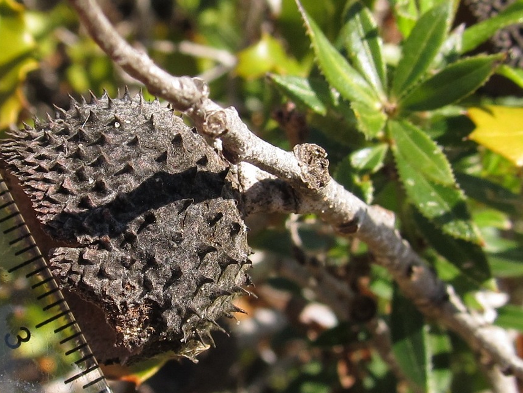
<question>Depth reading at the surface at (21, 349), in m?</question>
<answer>0.093 m</answer>
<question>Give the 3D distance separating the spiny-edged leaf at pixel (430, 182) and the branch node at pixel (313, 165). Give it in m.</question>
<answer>0.019 m</answer>
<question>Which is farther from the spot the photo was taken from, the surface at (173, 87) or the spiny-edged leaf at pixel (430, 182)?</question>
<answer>the spiny-edged leaf at pixel (430, 182)</answer>
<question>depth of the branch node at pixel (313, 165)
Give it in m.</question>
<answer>0.080 m</answer>
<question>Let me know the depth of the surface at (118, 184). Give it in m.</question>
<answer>0.083 m</answer>
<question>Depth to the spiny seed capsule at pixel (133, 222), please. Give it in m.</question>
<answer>0.082 m</answer>
